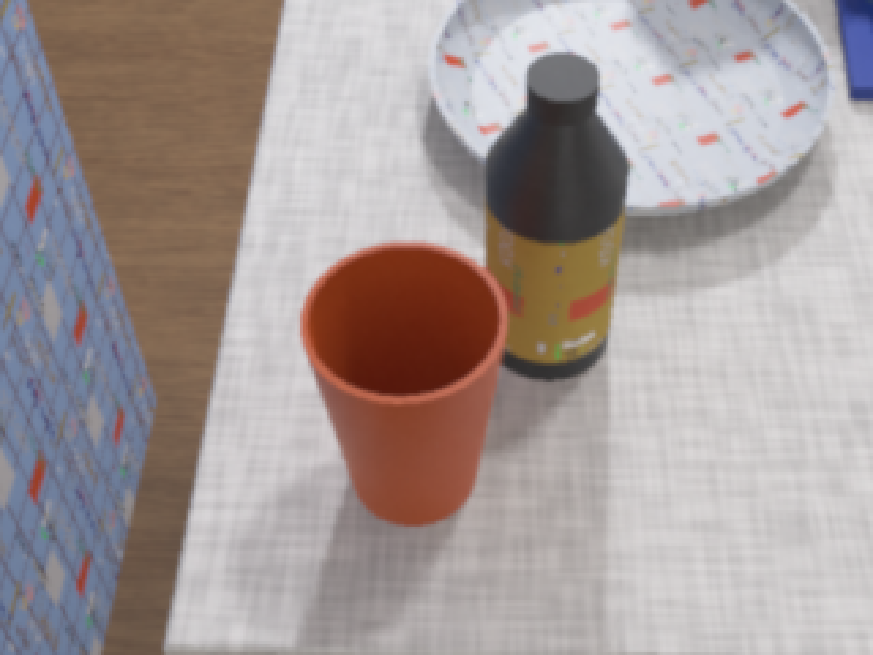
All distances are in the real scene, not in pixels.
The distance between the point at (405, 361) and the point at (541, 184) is 104 mm.
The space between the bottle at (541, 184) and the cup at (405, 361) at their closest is 31 mm.
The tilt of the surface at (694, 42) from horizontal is 0°.
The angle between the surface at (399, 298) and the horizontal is 84°.
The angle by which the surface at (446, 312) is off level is 84°.
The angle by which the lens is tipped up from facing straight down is 39°.
